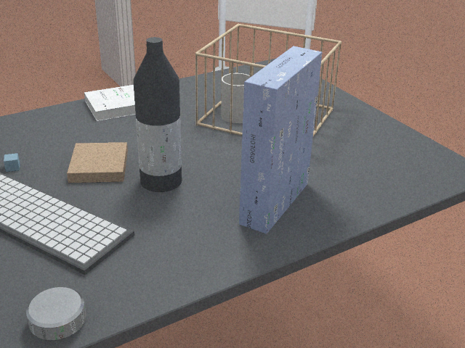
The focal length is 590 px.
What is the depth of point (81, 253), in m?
1.025
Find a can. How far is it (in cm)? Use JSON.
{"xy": [56, 313], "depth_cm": 87.6}
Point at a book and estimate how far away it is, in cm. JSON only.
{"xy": [111, 102], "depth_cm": 150.8}
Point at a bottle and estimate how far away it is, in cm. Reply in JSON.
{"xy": [158, 120], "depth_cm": 112.8}
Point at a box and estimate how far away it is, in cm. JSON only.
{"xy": [98, 162], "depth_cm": 126.1}
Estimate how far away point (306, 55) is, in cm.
107.9
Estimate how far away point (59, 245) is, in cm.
103.8
